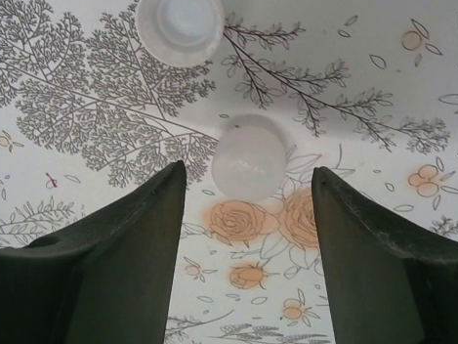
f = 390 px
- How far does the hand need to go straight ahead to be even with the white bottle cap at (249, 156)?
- 1.8 centimeters
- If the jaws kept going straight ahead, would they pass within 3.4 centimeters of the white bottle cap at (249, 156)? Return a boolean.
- true
